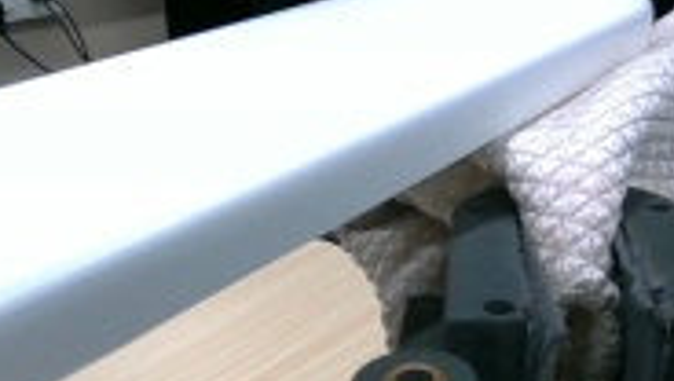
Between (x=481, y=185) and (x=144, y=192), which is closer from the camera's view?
(x=144, y=192)

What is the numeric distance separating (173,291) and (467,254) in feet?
0.105

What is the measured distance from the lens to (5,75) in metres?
1.660

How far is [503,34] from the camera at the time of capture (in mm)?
101

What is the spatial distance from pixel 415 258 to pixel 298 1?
143.7 cm

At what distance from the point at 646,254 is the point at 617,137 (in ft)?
0.065

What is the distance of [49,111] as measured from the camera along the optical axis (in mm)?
85

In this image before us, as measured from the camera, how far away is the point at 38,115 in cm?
8.4

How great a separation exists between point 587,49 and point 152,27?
5.835ft

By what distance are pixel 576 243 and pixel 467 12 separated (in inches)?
1.50

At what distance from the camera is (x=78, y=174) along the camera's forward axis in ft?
0.246

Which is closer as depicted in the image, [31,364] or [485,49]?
[31,364]

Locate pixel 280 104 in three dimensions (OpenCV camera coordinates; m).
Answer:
(-0.005, -0.009, 0.086)

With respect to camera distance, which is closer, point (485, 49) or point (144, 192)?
point (144, 192)

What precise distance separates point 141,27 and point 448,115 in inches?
70.22

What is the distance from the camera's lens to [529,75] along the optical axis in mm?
96

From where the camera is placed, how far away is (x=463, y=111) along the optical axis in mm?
90

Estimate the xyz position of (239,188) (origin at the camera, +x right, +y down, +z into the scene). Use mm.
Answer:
(-8, 0, 73)

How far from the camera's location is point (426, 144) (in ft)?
0.286

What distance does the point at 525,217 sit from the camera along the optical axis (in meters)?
0.095

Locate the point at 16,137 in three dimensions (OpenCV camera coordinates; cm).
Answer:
(-2.9, -0.5, 8.0)
